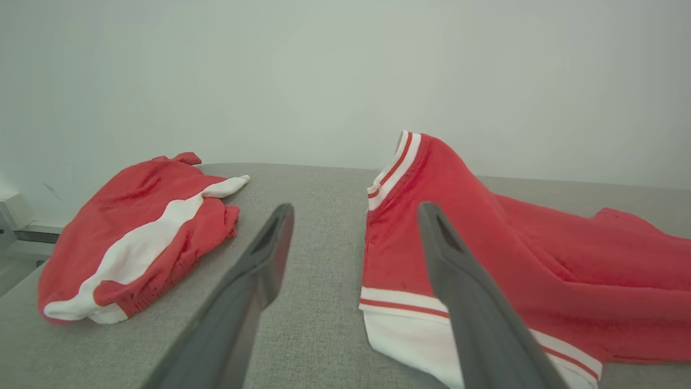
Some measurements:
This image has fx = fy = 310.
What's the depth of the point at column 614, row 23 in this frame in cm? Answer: 51.7
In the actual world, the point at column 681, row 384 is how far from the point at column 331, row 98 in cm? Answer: 60.5
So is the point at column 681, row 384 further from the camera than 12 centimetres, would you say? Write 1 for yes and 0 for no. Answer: 1
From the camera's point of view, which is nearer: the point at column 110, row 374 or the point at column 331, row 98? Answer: point at column 110, row 374
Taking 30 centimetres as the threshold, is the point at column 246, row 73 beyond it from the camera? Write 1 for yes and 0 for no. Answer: 1
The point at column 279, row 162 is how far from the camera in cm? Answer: 69.0
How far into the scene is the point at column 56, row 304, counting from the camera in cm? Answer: 20.8
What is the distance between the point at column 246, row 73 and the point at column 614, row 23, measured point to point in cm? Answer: 69.1
